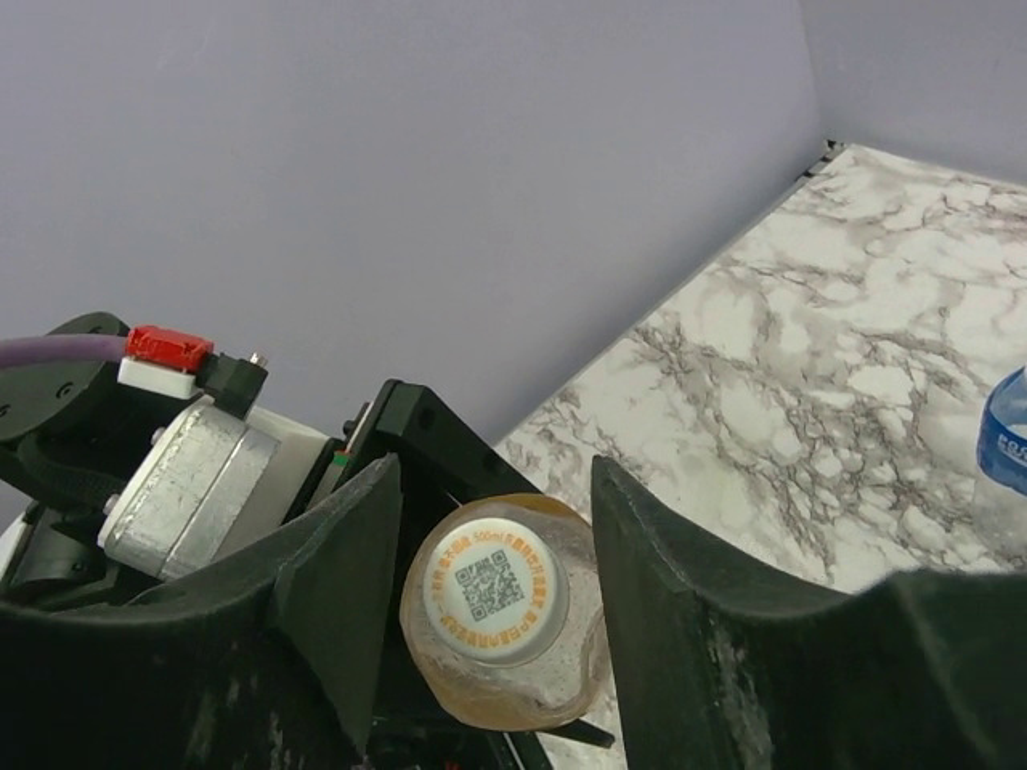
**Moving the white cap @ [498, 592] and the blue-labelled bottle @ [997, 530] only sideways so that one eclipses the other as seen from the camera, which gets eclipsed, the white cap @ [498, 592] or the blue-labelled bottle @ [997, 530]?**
the blue-labelled bottle

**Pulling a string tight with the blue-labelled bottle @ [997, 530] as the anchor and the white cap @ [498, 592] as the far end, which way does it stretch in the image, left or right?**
left

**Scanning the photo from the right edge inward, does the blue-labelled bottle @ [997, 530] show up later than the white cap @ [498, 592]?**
no

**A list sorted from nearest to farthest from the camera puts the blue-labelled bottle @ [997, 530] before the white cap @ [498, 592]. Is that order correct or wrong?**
wrong

